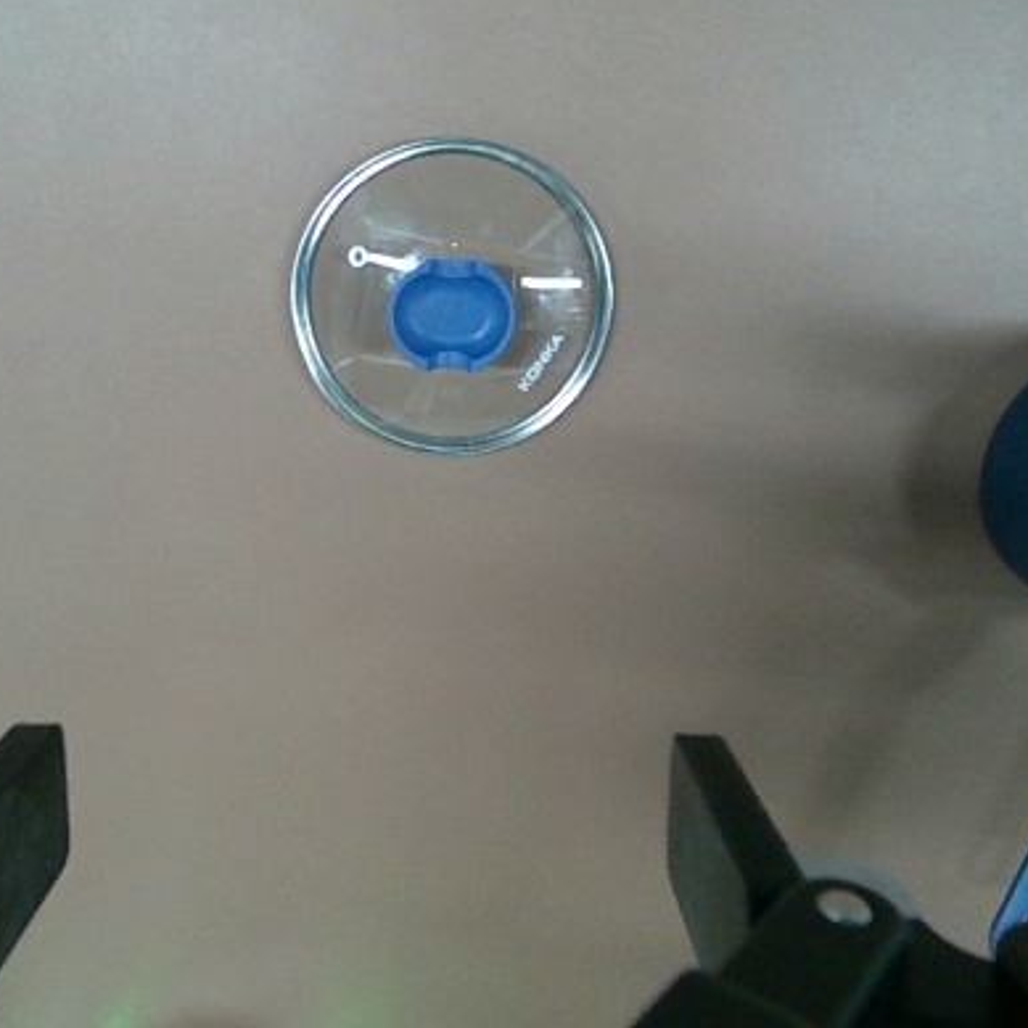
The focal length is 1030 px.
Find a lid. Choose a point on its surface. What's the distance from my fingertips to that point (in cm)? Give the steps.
Where the fingertips would meet: pixel (369, 792), depth ≈ 16.4 cm
Lid: pixel (453, 281), depth ≈ 50.1 cm
Ahead = object depth - fingertip depth = 50.1 - 16.4 = 33.7 cm
Right of the fingertips ≈ 2.0 cm
Down from the fingertips ≈ -12.3 cm
Total distance = sqrt(ahead^2 + right^2 + down^2) = sqrt(33.7^2 + 2.0^2 + (-12.3)^2) = 35.9 cm
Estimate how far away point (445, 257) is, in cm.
55.4
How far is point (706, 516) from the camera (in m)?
0.59
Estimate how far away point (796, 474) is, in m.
0.58
